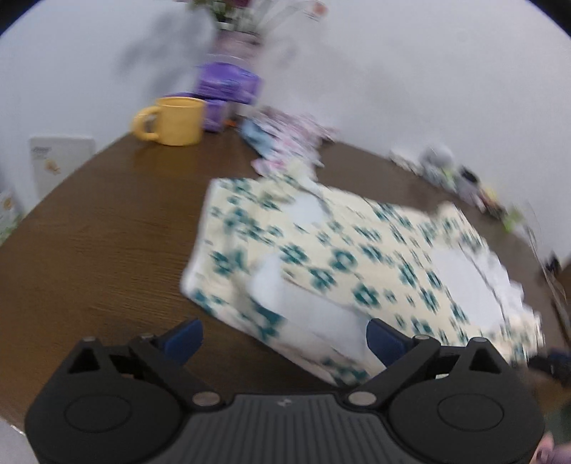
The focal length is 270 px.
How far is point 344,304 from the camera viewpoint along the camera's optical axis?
244 millimetres

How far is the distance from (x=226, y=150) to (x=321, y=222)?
235mm

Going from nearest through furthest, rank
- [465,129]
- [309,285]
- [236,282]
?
[236,282], [309,285], [465,129]

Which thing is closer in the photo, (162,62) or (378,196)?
(378,196)

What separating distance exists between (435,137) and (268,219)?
713mm

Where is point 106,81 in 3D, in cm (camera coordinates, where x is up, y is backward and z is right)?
(56.2, -54.9, -56.8)

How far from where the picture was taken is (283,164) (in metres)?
0.40

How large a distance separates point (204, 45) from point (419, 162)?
74.7cm

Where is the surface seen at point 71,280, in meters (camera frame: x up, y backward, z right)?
(-0.019, -0.177, -0.190)

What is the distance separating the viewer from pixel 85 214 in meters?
0.23

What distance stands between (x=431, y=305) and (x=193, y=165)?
382mm

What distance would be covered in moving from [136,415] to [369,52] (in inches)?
32.09

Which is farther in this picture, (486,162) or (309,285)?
(486,162)

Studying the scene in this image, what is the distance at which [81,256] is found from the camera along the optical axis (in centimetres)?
19.7

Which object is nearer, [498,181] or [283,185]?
[283,185]

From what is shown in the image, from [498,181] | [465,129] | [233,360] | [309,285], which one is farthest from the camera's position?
[498,181]

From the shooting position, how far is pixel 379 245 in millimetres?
337

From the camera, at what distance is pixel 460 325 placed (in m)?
0.27

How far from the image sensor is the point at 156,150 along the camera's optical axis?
37.8 cm

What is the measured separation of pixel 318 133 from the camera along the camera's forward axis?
1.501ft

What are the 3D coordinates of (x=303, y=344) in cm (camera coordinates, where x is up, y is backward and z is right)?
(-5.6, -16.5, 1.1)

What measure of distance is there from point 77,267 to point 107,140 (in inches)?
30.26

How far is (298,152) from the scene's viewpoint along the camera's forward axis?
433 mm
